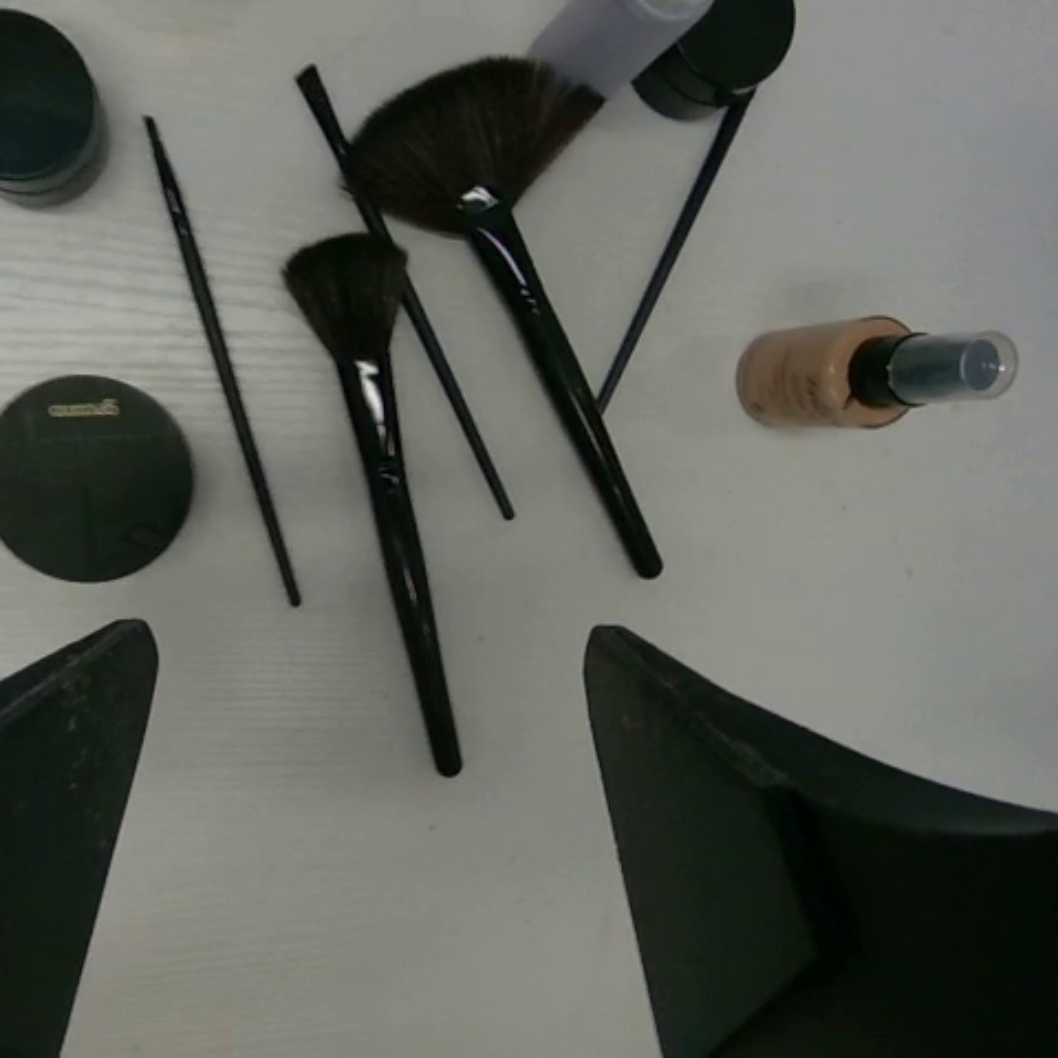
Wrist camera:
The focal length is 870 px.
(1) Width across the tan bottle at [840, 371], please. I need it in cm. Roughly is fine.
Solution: about 3 centimetres
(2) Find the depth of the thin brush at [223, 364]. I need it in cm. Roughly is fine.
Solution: about 28 centimetres
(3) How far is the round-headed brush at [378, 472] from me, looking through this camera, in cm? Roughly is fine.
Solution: about 29 centimetres
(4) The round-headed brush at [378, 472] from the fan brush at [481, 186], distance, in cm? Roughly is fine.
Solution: about 10 centimetres
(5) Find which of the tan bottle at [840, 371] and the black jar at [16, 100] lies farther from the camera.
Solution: the tan bottle
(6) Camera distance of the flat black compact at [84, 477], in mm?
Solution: about 252 millimetres
